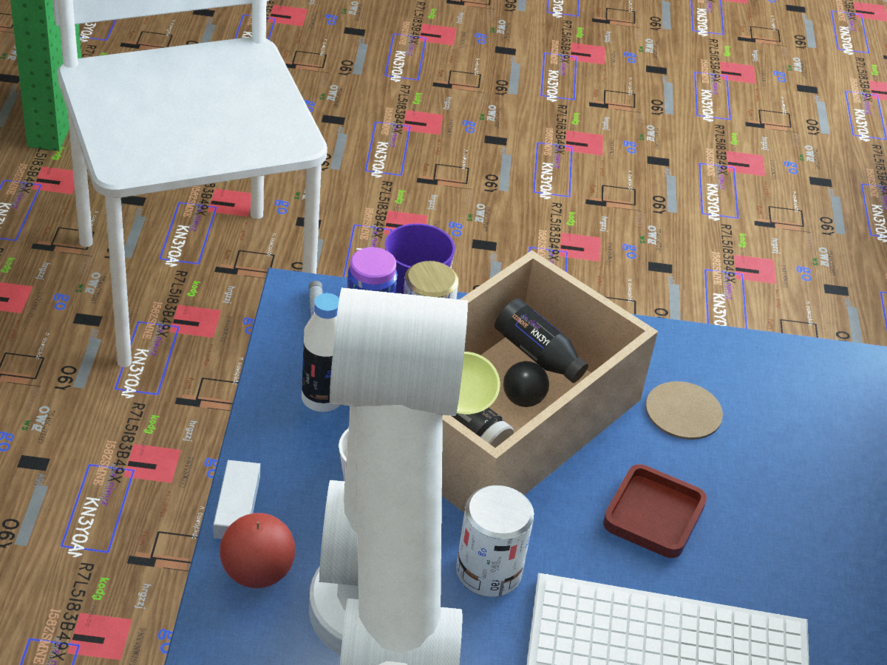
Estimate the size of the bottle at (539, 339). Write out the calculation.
Real size ≈ 12.7 cm
Opposite edges: (502, 309), (582, 375)
Size in the image = sqrt((582 - 502)^2 + (375 - 309)^2) = 104 px
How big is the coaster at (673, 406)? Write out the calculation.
Real size ≈ 9.5 cm
Opposite edges: (647, 399), (721, 421)
Size in the image = sqrt((721 - 647)^2 + (421 - 399)^2) = 77 px
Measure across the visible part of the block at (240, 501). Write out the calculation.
Real size ≈ 4.0 cm
Opposite edges: (220, 497), (254, 504)
Size in the image = sqrt((254 - 220)^2 + (504 - 497)^2) = 35 px
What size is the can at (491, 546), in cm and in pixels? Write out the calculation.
Real size ≈ 12.6 cm
Opposite edges: (482, 595), (504, 486)
Size in the image = sqrt((504 - 482)^2 + (595 - 486)^2) = 111 px
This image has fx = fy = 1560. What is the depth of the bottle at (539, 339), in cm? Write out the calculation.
Depth = focal length * real size / size in the image = 1560 * 12.7 / 104 = 190.5 cm
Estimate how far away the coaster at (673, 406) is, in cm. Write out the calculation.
Depth = focal length * real size / size in the image = 1560 * 9.5 / 77 = 192.5 cm
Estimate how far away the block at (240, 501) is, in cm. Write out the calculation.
Depth = focal length * real size / size in the image = 1560 * 4.0 / 35 = 178.3 cm
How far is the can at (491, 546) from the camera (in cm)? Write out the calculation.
Depth = focal length * real size / size in the image = 1560 * 12.6 / 111 = 177.1 cm
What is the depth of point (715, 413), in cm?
194.9
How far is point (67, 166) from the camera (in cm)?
354.2
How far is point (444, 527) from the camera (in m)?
1.781
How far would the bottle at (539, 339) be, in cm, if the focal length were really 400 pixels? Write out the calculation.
Depth = focal length * real size / size in the image = 400 * 12.7 / 104 = 48.8 cm
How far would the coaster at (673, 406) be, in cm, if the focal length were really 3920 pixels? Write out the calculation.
Depth = focal length * real size / size in the image = 3920 * 9.5 / 77 = 483.6 cm
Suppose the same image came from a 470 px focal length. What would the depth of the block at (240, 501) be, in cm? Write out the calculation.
Depth = focal length * real size / size in the image = 470 * 4.0 / 35 = 53.7 cm
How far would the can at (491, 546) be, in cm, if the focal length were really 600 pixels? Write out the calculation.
Depth = focal length * real size / size in the image = 600 * 12.6 / 111 = 68.1 cm
